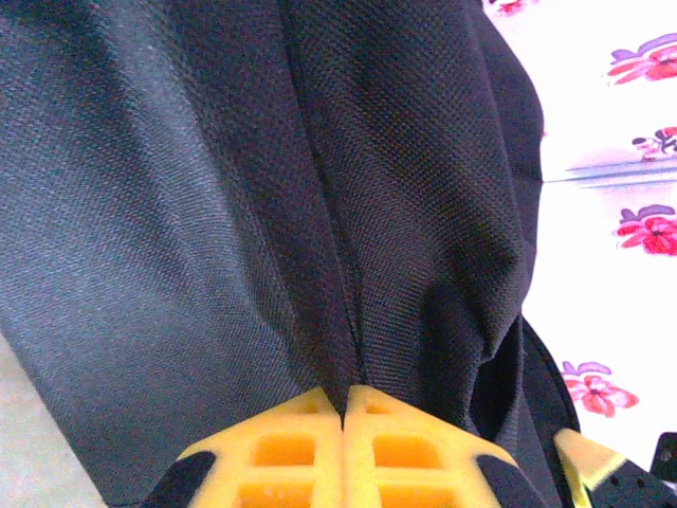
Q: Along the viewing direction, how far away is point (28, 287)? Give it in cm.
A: Roughly 11.6 cm from the viewpoint.
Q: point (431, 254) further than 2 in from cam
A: yes
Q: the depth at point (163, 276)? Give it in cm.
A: About 11.4 cm.
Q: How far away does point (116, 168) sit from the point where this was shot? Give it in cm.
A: It's 10.2 cm away.
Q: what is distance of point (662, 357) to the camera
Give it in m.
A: About 0.633 m.
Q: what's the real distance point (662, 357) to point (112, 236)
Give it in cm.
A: They're about 78.3 cm apart.
